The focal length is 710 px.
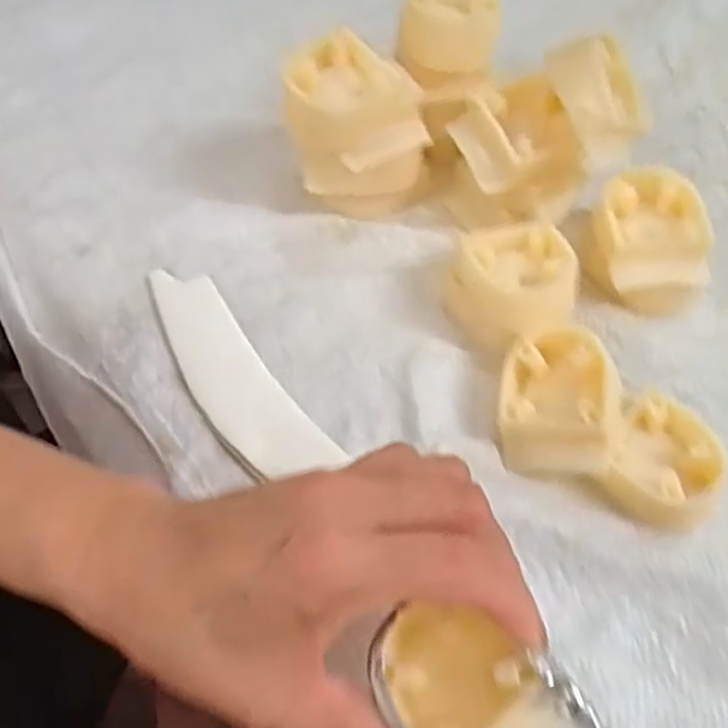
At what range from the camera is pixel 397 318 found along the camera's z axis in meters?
0.343

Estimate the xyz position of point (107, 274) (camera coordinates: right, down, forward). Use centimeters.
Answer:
(-12.7, -4.4, 34.9)

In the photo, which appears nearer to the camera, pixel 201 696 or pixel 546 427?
pixel 201 696

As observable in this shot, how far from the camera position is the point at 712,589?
0.923ft

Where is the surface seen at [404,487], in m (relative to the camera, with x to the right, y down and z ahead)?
(0.012, 0.038, 0.216)

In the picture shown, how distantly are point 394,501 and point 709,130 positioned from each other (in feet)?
1.133

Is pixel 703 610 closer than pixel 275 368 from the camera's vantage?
Yes

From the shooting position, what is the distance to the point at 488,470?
0.305 metres

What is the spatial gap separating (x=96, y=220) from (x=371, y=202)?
5.64 inches

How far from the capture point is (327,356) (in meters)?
0.333

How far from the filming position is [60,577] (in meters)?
0.209

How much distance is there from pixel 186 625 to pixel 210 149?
0.280m

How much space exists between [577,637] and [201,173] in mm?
293

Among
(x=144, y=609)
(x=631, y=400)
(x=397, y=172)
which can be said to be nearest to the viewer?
(x=144, y=609)

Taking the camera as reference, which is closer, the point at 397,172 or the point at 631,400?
the point at 631,400

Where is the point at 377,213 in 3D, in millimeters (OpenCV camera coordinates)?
(7, -81, 378)

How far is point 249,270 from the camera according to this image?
356mm

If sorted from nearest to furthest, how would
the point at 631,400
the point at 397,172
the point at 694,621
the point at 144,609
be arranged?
the point at 144,609
the point at 694,621
the point at 631,400
the point at 397,172

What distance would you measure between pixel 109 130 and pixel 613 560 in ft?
1.126

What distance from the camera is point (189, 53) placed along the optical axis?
1.456 feet

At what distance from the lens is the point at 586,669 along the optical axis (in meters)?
0.265

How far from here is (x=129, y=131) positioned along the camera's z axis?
1.321ft

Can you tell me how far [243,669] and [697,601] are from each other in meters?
0.185
